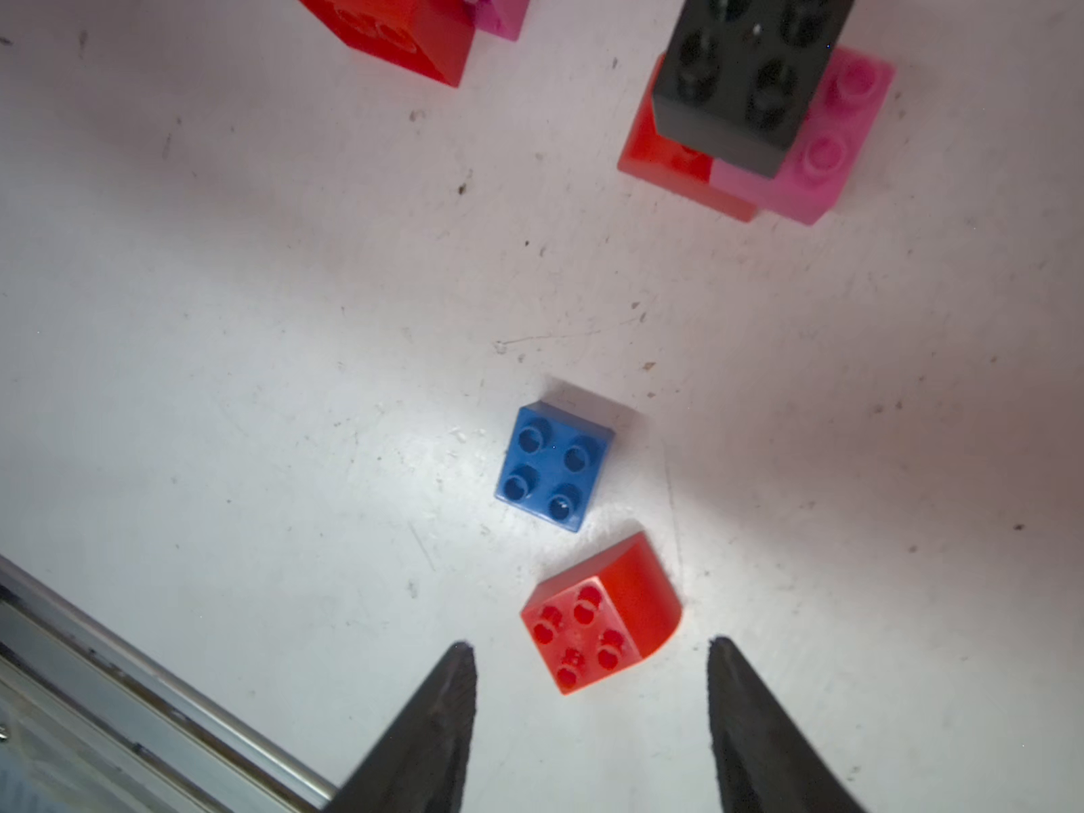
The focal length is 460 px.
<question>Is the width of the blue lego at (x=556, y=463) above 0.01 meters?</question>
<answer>Yes.</answer>
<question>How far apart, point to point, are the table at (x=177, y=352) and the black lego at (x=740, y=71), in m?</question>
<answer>0.243</answer>
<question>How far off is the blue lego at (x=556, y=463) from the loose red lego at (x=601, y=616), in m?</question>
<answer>0.052</answer>
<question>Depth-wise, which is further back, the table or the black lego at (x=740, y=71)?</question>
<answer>table</answer>
